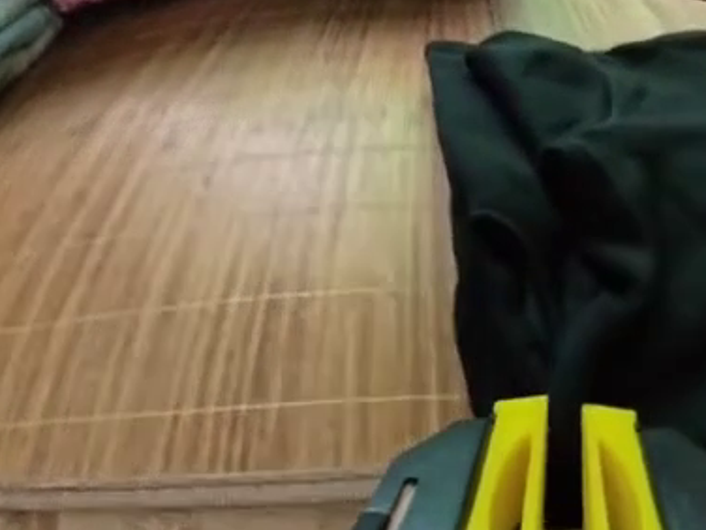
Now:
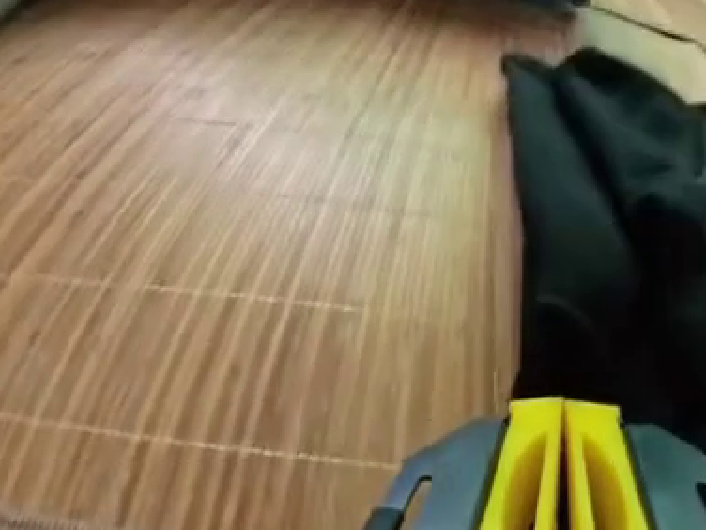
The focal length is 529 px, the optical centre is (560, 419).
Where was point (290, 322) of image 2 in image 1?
[268, 312]
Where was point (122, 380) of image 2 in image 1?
[155, 376]
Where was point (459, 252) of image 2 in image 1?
[392, 229]
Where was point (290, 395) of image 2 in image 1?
[273, 363]
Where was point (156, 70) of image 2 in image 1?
[133, 129]
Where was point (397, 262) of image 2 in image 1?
[343, 248]
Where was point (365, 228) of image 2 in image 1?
[317, 226]
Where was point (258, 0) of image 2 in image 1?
[206, 42]
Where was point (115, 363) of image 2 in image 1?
[148, 366]
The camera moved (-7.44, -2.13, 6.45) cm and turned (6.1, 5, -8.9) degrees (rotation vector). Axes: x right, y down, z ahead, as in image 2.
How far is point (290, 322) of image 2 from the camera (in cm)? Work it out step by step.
Same point in image 1: (268, 312)
Lens distortion: too large to triangulate
Depth ≈ 23.2 cm
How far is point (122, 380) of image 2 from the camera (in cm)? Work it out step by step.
Same point in image 1: (155, 376)
Lens distortion: too large to triangulate
Depth ≈ 18.5 cm
